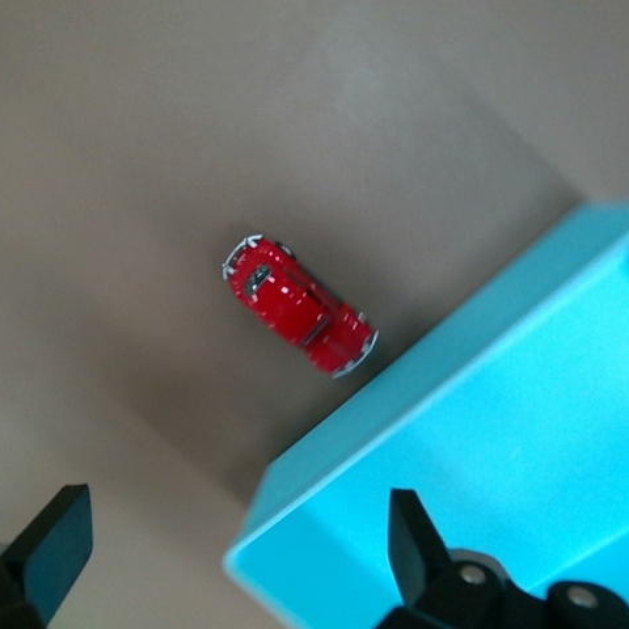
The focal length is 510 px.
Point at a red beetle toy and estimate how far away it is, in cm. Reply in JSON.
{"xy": [265, 275], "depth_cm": 31.5}
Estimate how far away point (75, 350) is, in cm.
38.5
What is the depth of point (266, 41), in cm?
30.6
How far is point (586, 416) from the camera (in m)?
0.35
